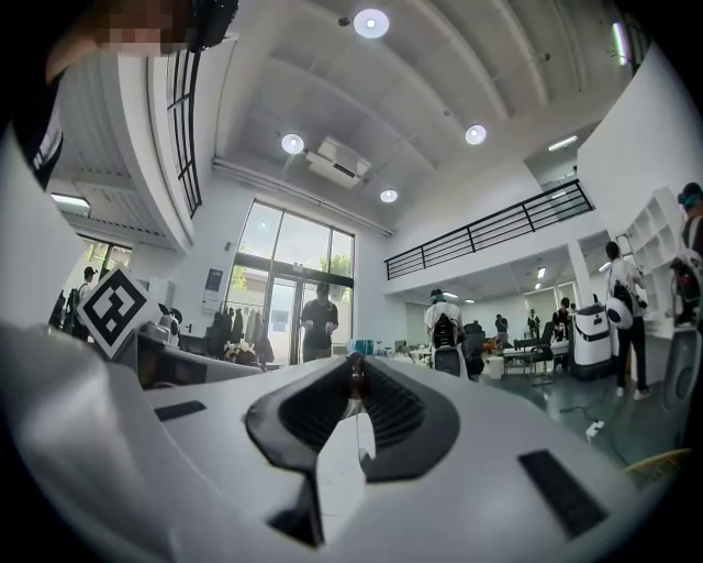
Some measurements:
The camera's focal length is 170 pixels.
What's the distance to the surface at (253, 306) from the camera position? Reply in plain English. From the lens, the surface at (253, 306) is about 3613 mm away.
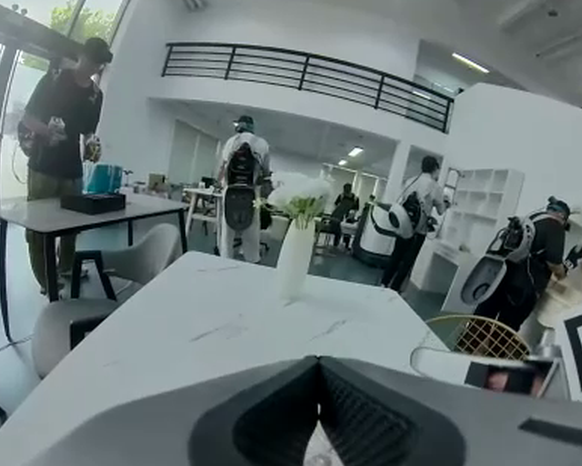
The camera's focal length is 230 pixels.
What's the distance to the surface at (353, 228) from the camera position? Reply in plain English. From the lens, the surface at (353, 228) is about 4017 mm away.
